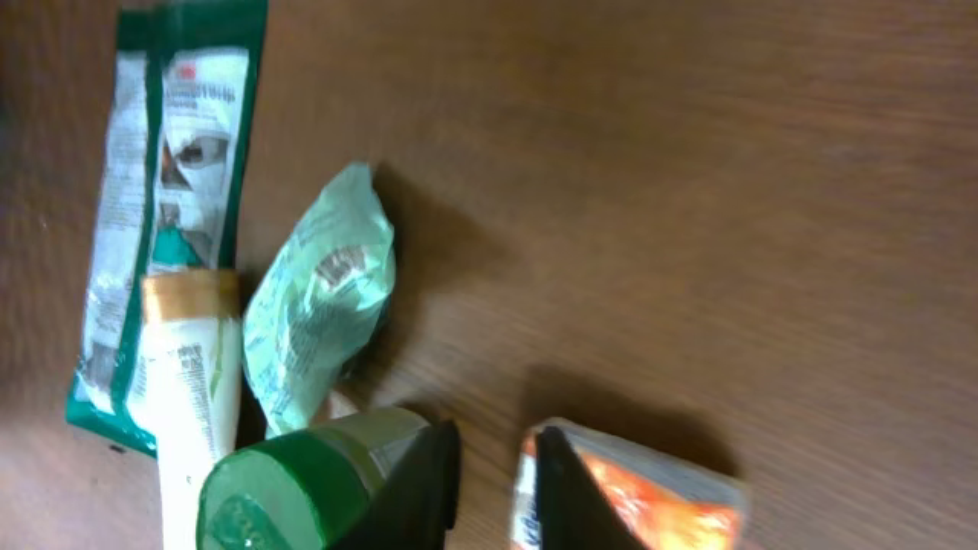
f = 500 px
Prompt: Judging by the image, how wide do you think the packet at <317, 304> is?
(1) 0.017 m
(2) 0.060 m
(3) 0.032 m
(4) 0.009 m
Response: (2) 0.060 m

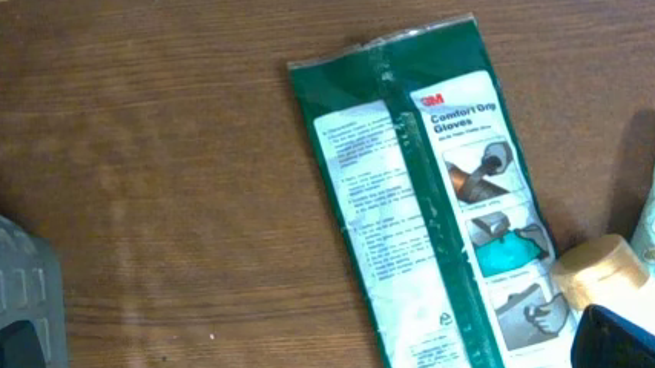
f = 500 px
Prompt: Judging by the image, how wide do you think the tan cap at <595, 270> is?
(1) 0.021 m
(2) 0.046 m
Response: (2) 0.046 m

